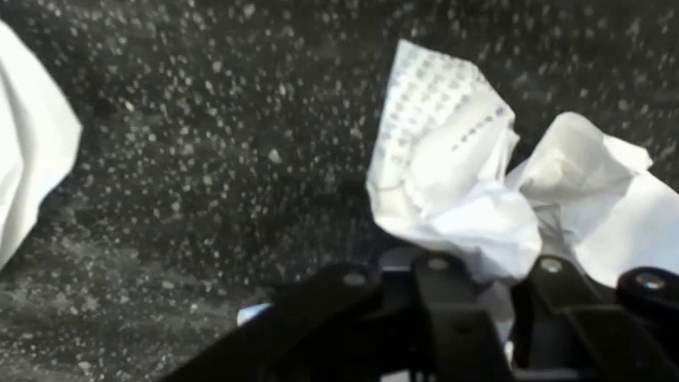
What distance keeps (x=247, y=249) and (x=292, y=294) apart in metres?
0.077

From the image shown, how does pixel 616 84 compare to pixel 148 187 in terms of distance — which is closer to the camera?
pixel 616 84

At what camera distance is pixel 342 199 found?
0.582 ft

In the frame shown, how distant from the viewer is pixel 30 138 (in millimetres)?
153

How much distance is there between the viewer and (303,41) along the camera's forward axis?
15.2cm

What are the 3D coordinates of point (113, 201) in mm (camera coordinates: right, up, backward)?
(-70, -3, -187)

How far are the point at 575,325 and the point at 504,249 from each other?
2.8 cm

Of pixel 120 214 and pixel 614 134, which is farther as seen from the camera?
pixel 120 214

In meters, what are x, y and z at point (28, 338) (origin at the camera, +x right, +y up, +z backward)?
(-0.114, -0.054, -0.225)

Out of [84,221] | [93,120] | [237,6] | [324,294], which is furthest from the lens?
[84,221]

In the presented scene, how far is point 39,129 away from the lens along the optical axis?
0.150 metres

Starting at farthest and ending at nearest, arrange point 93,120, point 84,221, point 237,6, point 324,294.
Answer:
point 84,221 > point 93,120 > point 237,6 > point 324,294

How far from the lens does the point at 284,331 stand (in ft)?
0.346

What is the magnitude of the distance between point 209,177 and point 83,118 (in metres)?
0.039

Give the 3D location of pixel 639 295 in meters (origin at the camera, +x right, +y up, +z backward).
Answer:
(0.059, -0.020, -0.117)

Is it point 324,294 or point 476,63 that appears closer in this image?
point 324,294

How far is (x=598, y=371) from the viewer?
3.56 inches

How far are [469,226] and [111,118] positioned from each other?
0.351 feet

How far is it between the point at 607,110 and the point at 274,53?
88 millimetres

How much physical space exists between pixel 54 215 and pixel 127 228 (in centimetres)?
2.4

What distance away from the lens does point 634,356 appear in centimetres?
9.2

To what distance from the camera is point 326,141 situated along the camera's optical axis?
0.548 feet

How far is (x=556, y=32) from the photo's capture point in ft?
0.472
